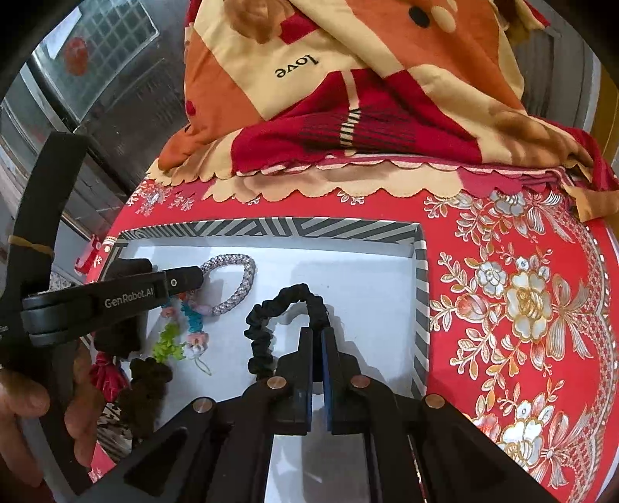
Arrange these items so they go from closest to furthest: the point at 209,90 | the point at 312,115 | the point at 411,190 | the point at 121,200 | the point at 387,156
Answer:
the point at 411,190, the point at 387,156, the point at 312,115, the point at 209,90, the point at 121,200

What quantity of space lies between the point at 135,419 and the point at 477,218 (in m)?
0.322

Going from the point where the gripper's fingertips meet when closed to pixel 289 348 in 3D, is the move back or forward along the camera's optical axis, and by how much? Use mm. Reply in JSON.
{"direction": "forward", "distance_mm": 22}

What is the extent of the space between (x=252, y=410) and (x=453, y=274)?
0.150 metres

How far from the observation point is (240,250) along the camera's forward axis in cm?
19.8

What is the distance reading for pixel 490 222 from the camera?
154 millimetres

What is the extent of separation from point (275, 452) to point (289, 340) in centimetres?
7.7

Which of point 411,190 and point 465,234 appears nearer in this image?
point 465,234

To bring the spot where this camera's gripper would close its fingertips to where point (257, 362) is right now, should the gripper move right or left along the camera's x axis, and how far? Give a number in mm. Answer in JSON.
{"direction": "left", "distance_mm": 36}

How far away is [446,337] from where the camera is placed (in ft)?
0.427

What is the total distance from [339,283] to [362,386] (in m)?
0.093

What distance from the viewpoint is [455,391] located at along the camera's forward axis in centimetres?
11.3

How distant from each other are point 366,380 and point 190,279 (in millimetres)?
149

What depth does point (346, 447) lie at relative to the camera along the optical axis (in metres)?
0.113

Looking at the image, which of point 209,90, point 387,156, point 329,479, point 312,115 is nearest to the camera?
point 329,479

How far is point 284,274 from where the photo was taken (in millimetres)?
176

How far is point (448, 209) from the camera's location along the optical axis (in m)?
0.170

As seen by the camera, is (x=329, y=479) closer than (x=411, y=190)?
Yes

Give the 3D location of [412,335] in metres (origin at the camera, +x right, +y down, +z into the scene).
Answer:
(0.058, 0.035, 0.127)

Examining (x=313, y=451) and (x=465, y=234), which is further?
(x=465, y=234)

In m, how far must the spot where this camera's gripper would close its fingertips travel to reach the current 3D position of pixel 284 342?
0.032

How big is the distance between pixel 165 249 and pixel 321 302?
196 mm

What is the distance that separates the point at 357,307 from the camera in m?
0.151

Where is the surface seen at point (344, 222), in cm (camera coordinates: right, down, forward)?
(2.0, -3.2, 14.4)

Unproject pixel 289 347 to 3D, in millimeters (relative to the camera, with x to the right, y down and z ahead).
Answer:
(-14, 48, 151)

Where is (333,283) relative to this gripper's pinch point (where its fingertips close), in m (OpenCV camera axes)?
(0.014, -0.031, 0.034)

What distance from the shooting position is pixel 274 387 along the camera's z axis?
75 mm
